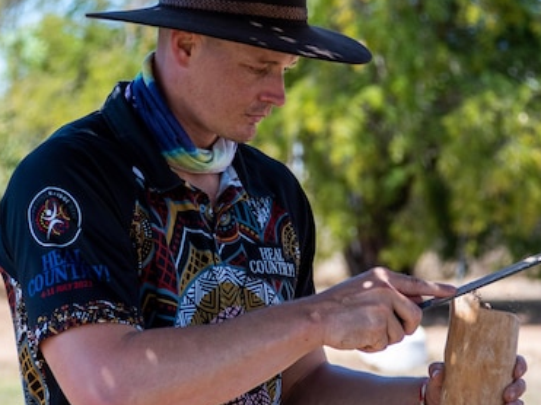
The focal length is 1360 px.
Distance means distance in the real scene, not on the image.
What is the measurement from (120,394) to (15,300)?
1.24 feet

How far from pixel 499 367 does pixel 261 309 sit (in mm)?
565

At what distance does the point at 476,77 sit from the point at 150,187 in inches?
748

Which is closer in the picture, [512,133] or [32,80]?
[512,133]

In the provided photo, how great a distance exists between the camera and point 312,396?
2.78 meters

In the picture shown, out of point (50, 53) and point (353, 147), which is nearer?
point (353, 147)

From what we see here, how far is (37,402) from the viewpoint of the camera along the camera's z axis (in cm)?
236

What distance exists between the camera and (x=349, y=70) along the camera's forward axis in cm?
2034

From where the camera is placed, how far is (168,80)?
249 cm

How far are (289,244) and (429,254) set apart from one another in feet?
79.6

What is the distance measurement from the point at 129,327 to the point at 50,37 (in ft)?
70.0

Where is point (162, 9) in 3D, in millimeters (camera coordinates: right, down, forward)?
(-197, -353, 2502)

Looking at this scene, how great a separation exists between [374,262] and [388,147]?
252 centimetres

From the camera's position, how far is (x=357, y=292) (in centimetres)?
224

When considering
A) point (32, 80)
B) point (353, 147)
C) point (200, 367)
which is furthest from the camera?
point (32, 80)

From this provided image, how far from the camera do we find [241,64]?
8.00ft

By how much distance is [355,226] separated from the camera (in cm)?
2113

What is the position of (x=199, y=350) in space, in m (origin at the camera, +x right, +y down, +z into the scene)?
(-0.11, 0.23, 2.11)

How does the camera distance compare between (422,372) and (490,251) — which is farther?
(490,251)

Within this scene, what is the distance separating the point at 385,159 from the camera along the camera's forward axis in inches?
846

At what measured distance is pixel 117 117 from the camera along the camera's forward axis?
245 centimetres

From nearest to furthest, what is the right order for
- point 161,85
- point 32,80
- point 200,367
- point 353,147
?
point 200,367
point 161,85
point 353,147
point 32,80

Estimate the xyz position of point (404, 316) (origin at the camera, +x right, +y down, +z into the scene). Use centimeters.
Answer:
(22, 19, 224)
